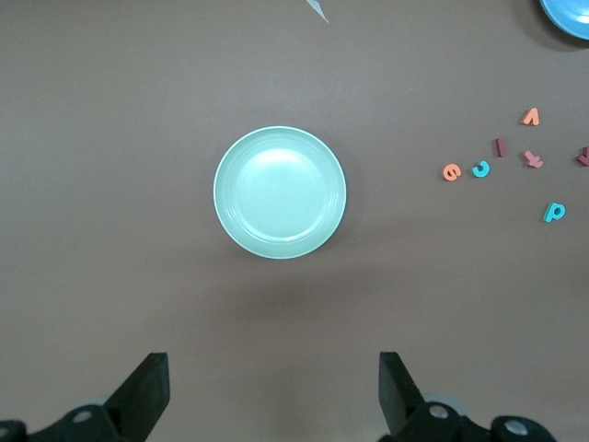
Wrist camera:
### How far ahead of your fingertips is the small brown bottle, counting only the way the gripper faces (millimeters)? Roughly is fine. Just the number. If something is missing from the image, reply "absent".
absent

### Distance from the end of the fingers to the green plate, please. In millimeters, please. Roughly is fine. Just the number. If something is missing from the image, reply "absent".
399

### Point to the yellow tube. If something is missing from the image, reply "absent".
absent

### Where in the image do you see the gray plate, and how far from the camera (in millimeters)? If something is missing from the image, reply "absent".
absent

